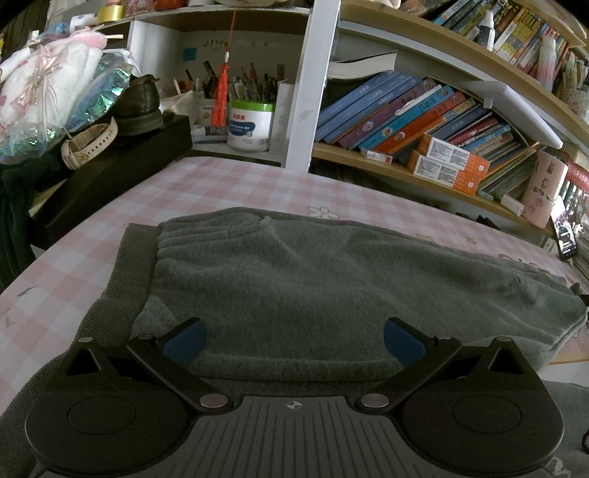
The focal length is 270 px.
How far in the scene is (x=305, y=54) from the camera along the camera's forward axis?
347 mm

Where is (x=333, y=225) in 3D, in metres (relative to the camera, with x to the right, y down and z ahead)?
(0.037, -0.028, 0.267)

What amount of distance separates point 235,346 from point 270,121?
1.510 ft

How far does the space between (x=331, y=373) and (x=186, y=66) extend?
0.83 metres

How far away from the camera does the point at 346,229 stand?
26.4cm

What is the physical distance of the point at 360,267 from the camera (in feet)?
0.75

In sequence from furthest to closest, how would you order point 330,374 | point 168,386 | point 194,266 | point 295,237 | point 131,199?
point 131,199 > point 295,237 > point 194,266 > point 330,374 > point 168,386

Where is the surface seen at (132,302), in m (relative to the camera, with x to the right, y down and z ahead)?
(-0.090, 0.027, 0.132)

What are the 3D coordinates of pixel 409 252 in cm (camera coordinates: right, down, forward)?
(11.2, -0.1, 25.3)

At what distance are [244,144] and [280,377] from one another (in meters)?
0.47

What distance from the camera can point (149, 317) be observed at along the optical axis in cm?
12.9

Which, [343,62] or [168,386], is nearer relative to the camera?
[168,386]

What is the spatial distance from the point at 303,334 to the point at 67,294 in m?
0.18

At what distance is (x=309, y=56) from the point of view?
0.35 meters

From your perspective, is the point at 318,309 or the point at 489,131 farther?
the point at 489,131

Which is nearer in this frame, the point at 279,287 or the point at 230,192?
the point at 279,287

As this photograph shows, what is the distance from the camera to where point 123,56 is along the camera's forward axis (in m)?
0.29

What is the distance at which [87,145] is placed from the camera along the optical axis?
11.43 inches

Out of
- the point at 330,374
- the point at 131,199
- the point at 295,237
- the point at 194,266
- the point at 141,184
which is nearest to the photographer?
the point at 330,374

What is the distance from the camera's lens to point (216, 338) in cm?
13.7

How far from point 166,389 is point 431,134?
0.57m

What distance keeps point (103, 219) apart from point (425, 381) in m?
0.31

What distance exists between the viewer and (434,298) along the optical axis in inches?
8.55
